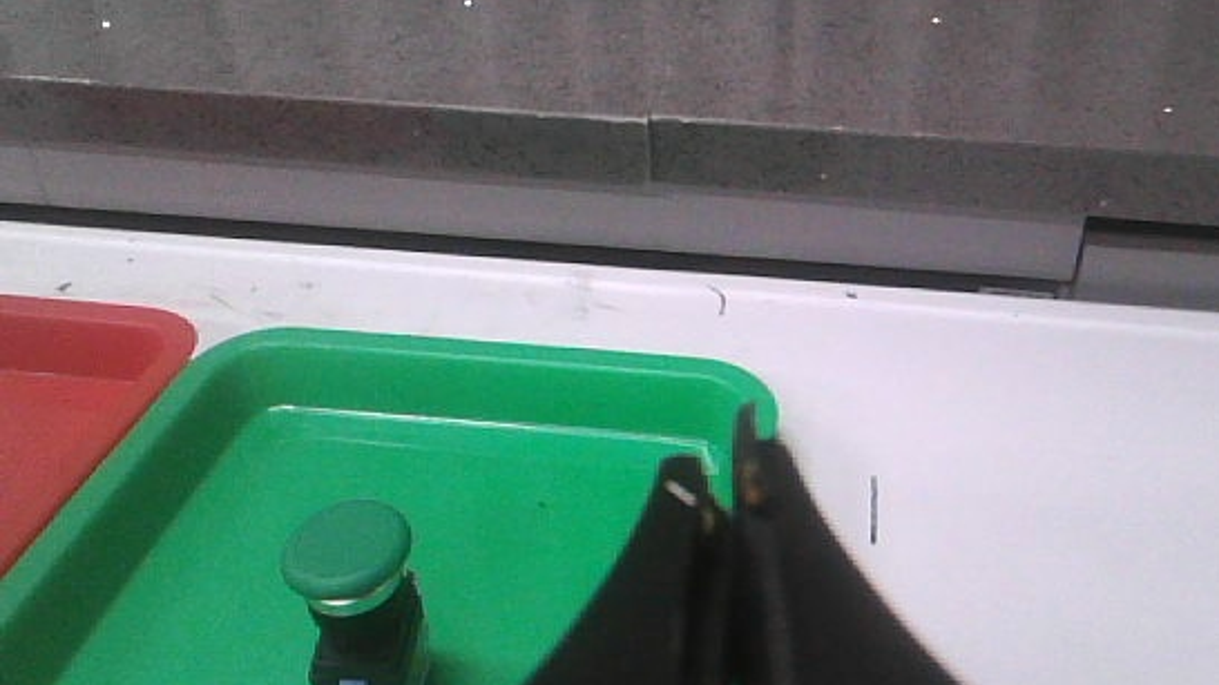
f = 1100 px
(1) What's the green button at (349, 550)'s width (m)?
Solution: It measures about 0.035 m.
